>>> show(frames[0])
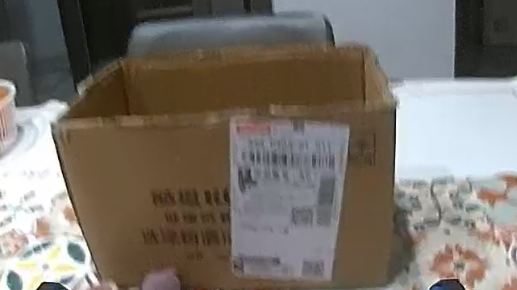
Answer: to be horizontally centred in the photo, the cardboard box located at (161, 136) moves right.
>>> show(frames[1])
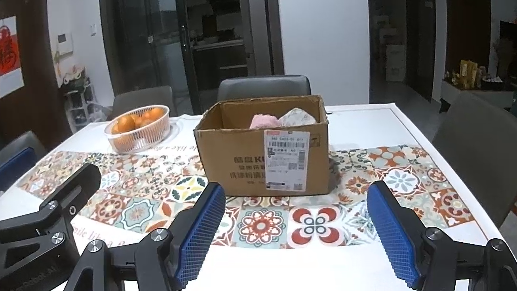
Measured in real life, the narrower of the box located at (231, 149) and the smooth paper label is the smooth paper label.
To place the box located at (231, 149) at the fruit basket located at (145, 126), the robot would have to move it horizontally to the left in the image.
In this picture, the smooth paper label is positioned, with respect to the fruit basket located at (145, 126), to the right.
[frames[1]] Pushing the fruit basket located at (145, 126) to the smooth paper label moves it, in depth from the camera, closer
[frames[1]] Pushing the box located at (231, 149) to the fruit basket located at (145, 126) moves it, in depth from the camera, farther
